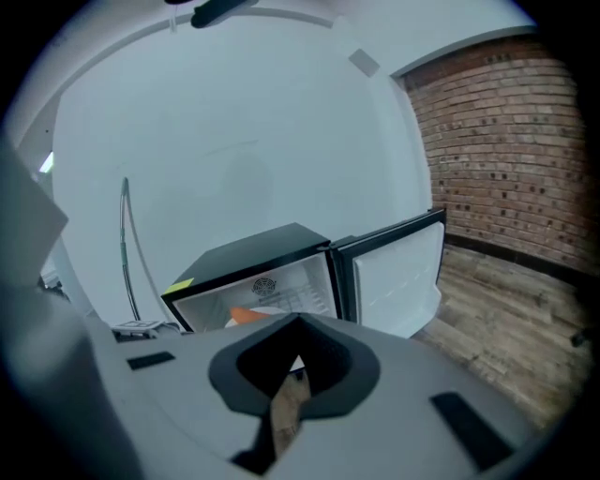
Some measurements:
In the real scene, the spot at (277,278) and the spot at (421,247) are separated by 48.0 centimeters, point to point.
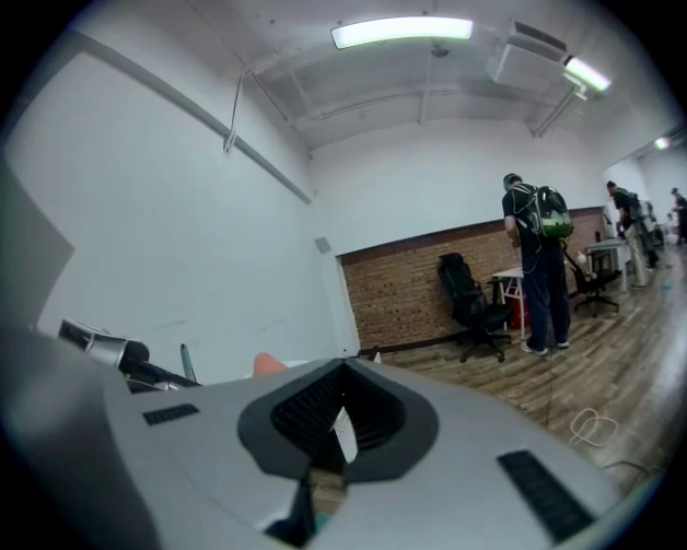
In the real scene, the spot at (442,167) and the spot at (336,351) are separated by 267.4 centimeters, point to point.
